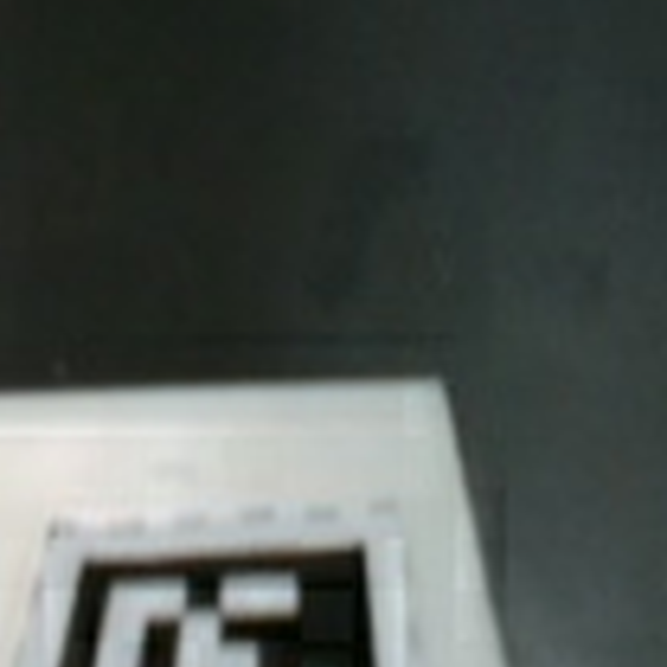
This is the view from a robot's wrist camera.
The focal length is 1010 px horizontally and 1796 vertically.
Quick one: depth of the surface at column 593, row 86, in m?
0.139
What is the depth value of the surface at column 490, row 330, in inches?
5.7
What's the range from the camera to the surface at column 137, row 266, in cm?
14.1
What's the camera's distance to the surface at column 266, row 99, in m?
0.138
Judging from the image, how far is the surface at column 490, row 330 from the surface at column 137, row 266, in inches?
2.0
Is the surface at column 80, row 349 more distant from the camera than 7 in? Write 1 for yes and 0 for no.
0
